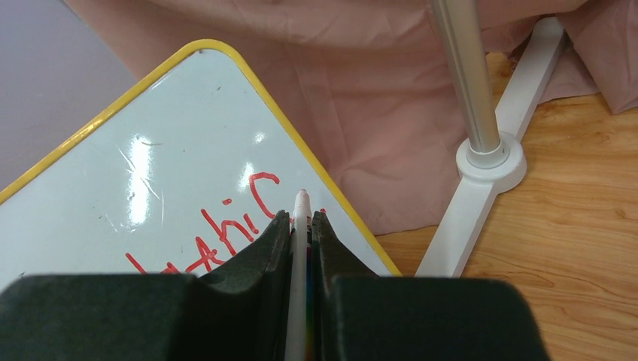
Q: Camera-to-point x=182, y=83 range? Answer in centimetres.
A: Somewhere near 20.3 cm.
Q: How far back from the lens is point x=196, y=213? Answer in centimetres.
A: Approximately 21.7 cm.
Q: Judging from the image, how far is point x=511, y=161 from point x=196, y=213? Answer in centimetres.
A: I'd say 26.6 cm.
